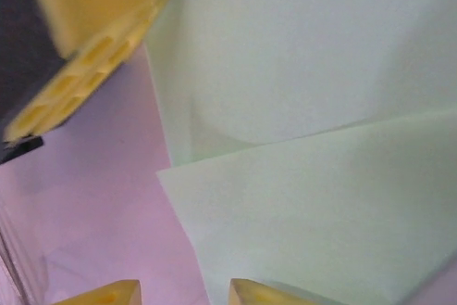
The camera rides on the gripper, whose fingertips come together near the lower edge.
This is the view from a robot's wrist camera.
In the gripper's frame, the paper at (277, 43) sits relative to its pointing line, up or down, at 0.061 m up.
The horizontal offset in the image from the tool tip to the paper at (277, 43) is 0.021 m right.
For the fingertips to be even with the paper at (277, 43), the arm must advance 0.018 m.
